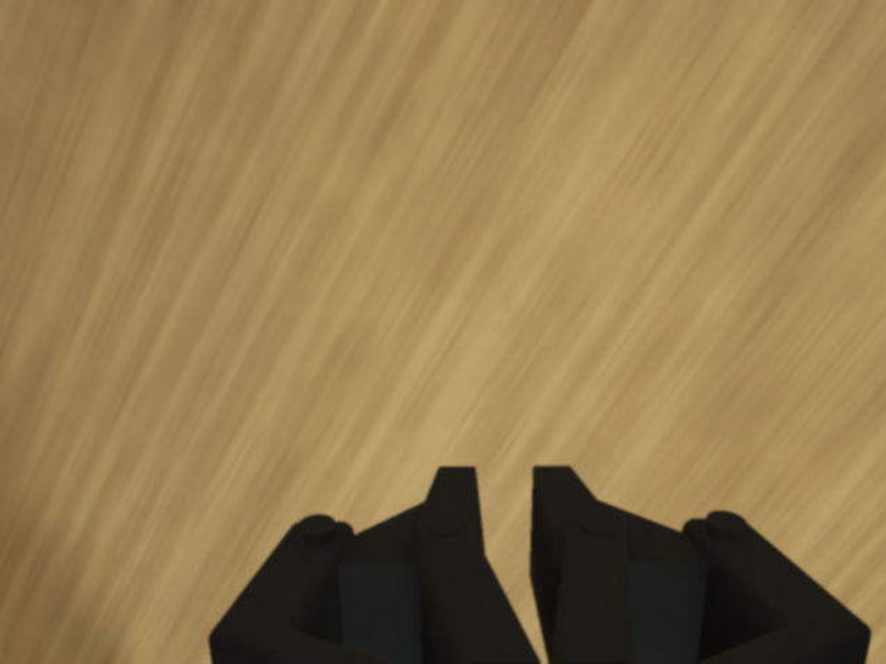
Input: fingers to the spot at 558,390 how far
Roughly is fine.
Output: 21 cm.
Input: Tell me how the hand must move, in its own frame, to be at the spot at 326,116. Roughly is fine.
Output: Left 5 cm, up 5 cm, forward 19 cm.
